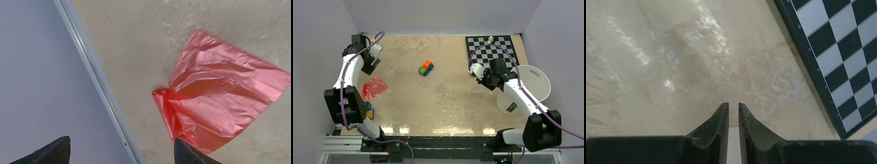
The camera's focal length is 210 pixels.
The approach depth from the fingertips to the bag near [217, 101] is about 3.5 in.
